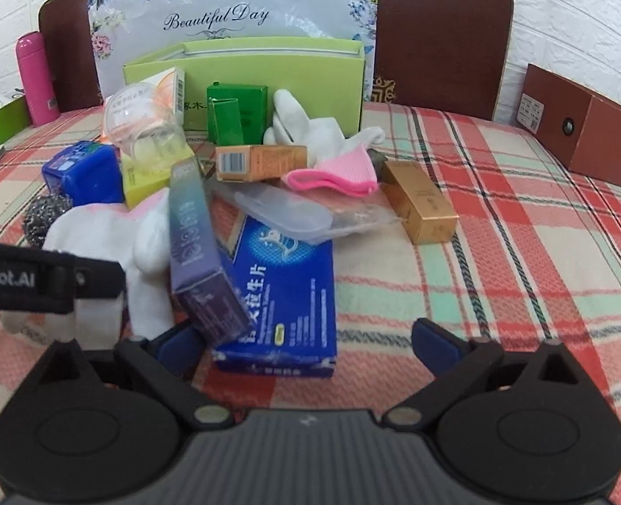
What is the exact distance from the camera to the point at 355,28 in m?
0.383

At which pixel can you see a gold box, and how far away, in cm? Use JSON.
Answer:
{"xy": [421, 201], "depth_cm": 22.2}

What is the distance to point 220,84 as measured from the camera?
29.8cm

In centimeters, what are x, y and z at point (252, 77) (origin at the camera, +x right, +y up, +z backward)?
(-5.8, 17.5, -29.4)

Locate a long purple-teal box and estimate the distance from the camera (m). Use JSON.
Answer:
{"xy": [200, 250], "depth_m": 0.128}

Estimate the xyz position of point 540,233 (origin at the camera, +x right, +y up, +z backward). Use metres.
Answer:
(0.204, 0.015, -0.239)

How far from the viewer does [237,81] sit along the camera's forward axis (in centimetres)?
29.8

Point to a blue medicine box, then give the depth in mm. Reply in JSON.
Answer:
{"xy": [284, 298], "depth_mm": 162}

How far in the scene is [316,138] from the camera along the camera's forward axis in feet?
0.898

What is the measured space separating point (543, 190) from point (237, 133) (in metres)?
0.313

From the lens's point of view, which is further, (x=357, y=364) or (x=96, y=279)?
(x=357, y=364)

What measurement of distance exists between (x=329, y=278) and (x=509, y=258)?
14.7 cm

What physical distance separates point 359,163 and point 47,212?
225mm

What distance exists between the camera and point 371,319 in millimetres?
176

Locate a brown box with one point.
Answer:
(594, 130)

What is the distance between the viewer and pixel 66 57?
41.2 centimetres

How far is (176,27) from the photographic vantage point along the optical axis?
390mm

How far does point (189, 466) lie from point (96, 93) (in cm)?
66.1

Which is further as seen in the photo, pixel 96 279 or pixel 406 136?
pixel 406 136

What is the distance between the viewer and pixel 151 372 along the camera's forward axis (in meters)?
0.070

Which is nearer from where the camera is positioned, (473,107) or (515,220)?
(515,220)
